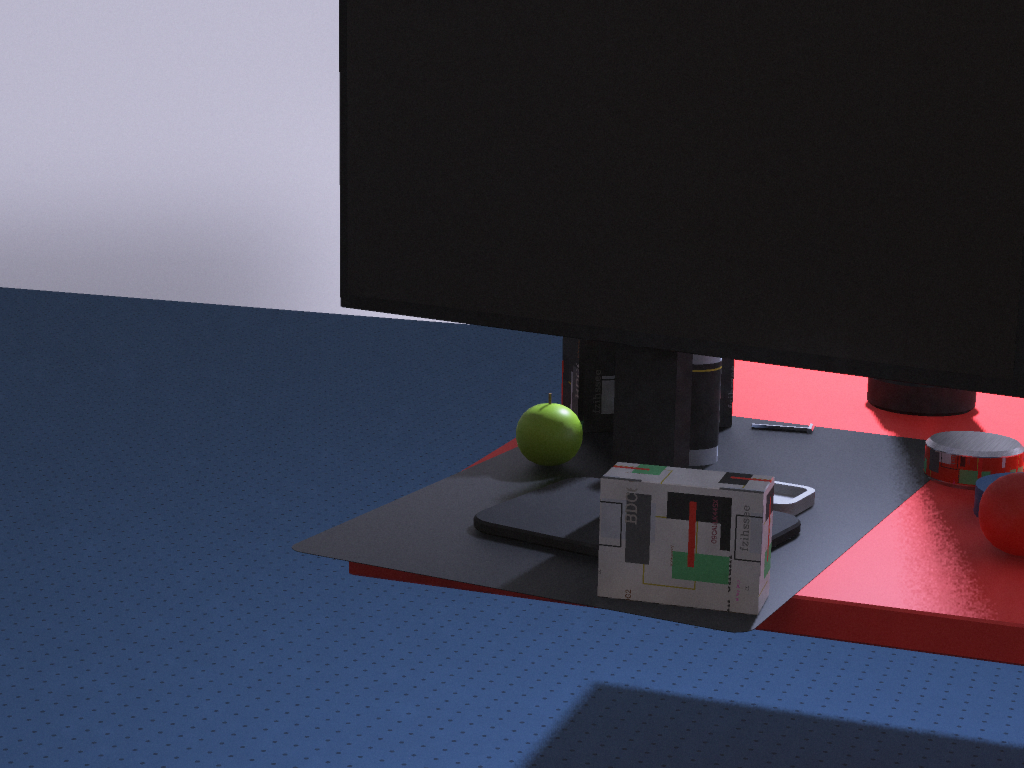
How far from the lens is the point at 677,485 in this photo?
1.164 m

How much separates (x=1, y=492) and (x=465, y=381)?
171.5 cm

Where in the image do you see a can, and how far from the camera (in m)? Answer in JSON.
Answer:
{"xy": [970, 457], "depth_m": 1.484}

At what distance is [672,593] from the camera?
3.869ft

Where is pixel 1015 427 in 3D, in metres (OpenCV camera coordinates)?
(0.506, 0.044, 1.735)

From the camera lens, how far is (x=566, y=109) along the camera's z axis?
1330 mm

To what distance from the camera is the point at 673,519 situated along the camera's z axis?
1.169 meters

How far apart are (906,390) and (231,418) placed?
128.21 inches

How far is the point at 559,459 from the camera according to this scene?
1.533 m

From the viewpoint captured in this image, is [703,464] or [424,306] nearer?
[424,306]

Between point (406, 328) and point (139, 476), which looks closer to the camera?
point (139, 476)

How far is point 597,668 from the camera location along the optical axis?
9.776ft

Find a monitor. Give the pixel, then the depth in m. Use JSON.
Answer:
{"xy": [691, 195], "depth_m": 1.281}

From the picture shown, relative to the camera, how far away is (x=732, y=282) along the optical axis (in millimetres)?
1273

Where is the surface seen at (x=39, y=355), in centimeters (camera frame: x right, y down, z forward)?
(-154.9, -9.3, 566.0)

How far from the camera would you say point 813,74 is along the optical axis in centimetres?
121.1

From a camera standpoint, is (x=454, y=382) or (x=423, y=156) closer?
(x=423, y=156)

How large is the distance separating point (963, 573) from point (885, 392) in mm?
548

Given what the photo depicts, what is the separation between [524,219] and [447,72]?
0.136 metres
